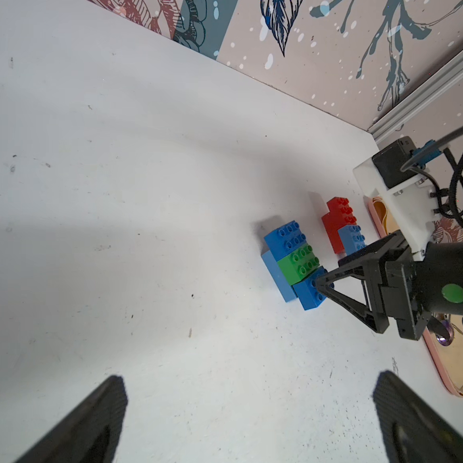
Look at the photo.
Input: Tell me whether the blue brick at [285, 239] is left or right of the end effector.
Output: right
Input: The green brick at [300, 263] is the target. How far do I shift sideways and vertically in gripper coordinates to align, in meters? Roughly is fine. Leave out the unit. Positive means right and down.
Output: [0.06, 0.09]
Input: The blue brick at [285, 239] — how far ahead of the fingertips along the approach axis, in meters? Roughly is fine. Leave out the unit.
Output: 0.22
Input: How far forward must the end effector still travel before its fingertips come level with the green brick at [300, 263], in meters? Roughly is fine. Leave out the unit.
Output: 0.21
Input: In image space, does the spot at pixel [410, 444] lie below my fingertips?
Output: yes
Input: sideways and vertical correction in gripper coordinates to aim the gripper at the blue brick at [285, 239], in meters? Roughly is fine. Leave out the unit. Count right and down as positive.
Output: [0.05, 0.06]
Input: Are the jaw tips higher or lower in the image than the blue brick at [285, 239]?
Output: lower
